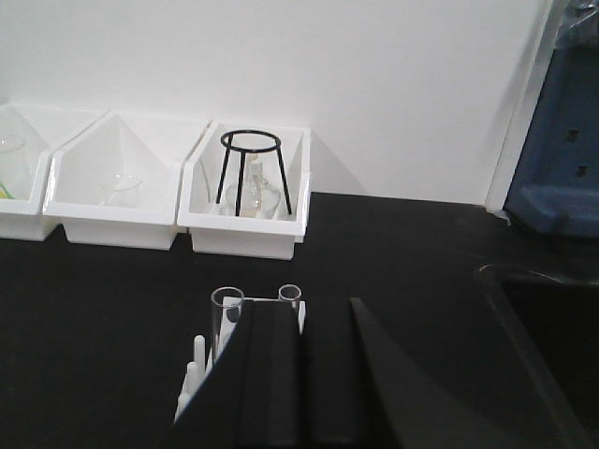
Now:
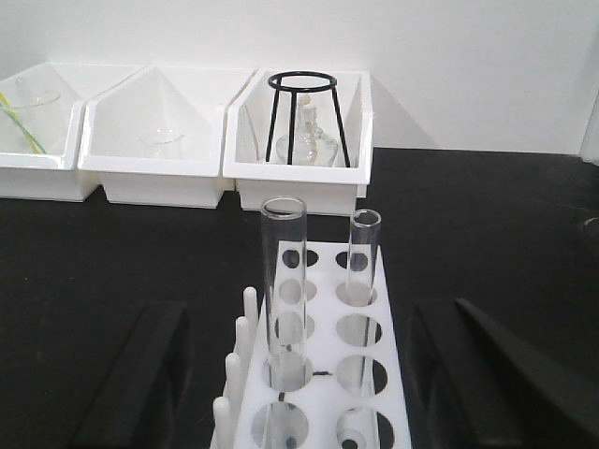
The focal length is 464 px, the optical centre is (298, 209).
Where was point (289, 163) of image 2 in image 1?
[237, 212]
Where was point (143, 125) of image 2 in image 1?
[103, 169]
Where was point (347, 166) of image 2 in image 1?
[288, 213]
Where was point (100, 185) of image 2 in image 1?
[60, 225]
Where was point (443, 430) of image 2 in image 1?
on the gripper
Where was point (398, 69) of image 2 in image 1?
[335, 128]
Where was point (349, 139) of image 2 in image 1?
[291, 188]
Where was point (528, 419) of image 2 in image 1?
on the gripper
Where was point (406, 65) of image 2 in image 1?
[342, 124]
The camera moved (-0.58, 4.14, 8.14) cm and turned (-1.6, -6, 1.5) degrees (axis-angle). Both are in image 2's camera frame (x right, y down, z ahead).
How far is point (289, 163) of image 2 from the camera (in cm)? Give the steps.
In image 1: (237, 212)
Lens distortion: small
Corrected for the turn = (237, 212) rotated by (1.6, 6, -1.5) degrees = (286, 200)
Disparity in y = 200 - 163 = 37 px
Pixels from centre = 200 - 209 = -9 px
Depth = (focal length * move down - pixels from centre * move ahead) / disparity = (464 * 4.14 - (-9) * 8.14) / 37 = (1920.96 - (-73.26)) / 37 = 1994.22 / 37 = 53.9 cm
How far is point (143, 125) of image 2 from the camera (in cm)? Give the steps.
In image 1: (103, 169)
Lens distortion: small
Corrected for the turn = (103, 169) rotated by (1.6, 6, -1.5) degrees = (156, 162)
Disparity in y = 162 - 125 = 37 px
Pixels from centre = 162 - 209 = -47 px
Depth = (focal length * move down - pixels from centre * move ahead) / disparity = (464 * 4.14 - (-47) * 8.14) / 37 = (1920.96 - (-382.58)) / 37 = 2303.54 / 37 = 62.3 cm
